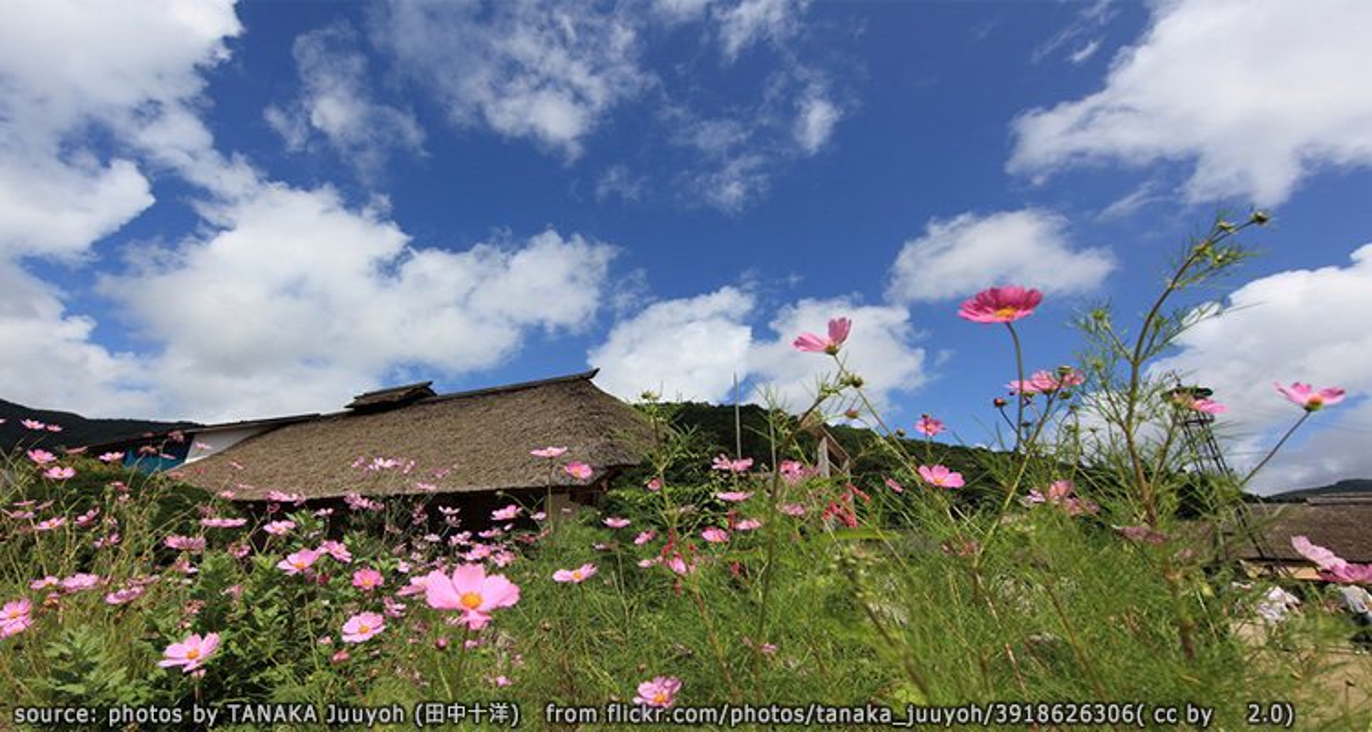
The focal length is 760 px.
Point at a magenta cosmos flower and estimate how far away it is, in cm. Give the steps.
Position in the image: (471, 593)
Endpoints: (425, 588), (518, 599)
Apparent size = √((518 - 425)² + (599 - 588)²) = 94 px
Physical size ≈ 7.5 cm
Depth = focal length × physical size / apparent size = 760 × 7.5 / 94 = 60.6 cm
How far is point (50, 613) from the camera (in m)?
0.844
